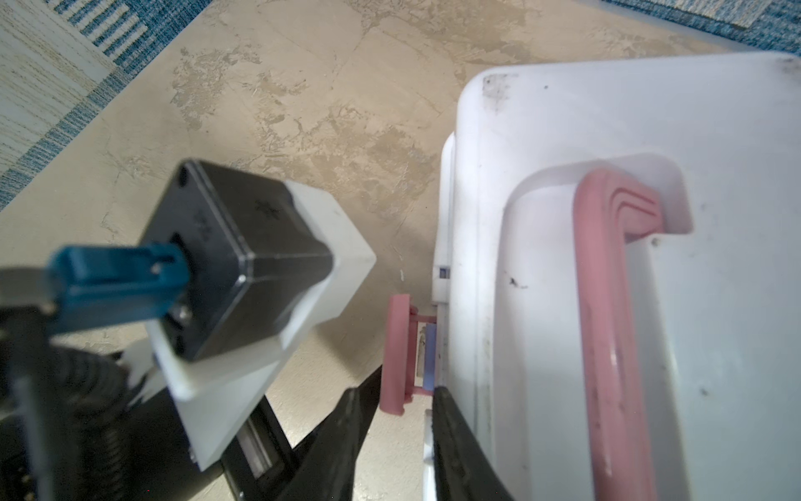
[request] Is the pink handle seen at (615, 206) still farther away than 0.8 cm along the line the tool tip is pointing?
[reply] yes
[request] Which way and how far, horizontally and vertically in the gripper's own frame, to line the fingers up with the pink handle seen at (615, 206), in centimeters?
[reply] right 7, up 6
